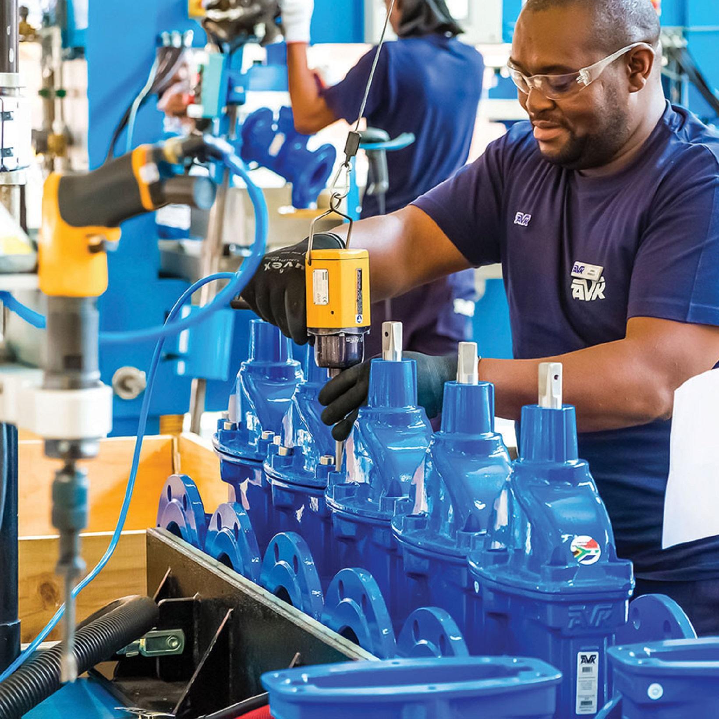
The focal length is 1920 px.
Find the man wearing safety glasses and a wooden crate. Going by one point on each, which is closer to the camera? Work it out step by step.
Man wearing safety glasses: at (613, 286), depth ≈ 296.8 cm
Wooden crate: at (102, 519), depth ≈ 379.0 cm
Depths: 296.8 < 379.0
Answer: man wearing safety glasses
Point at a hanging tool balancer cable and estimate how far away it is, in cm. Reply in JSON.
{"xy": [354, 130], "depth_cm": 281.5}
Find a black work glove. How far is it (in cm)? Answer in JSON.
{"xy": [356, 390], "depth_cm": 256.1}
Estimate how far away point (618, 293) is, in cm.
296.6
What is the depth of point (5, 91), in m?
2.706
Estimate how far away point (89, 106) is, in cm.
475.0
